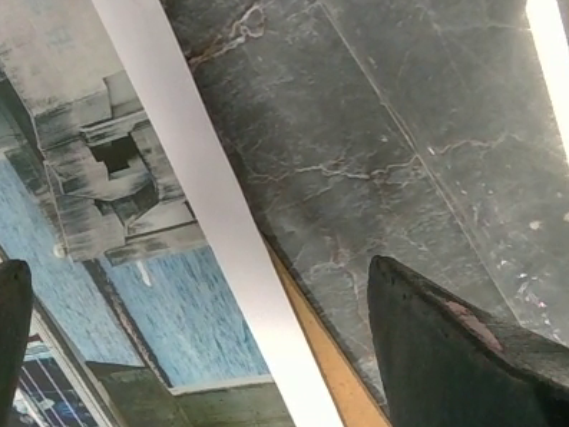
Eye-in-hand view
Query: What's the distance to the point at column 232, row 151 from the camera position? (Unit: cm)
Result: ~15 cm
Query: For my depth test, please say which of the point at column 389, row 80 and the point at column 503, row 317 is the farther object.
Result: the point at column 503, row 317
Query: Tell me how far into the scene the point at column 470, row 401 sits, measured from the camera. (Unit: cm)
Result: ~10 cm
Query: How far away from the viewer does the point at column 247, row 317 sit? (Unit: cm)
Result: ~17 cm
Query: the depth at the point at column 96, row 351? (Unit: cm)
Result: ~18 cm
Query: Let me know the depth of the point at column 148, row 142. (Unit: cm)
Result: ~14 cm
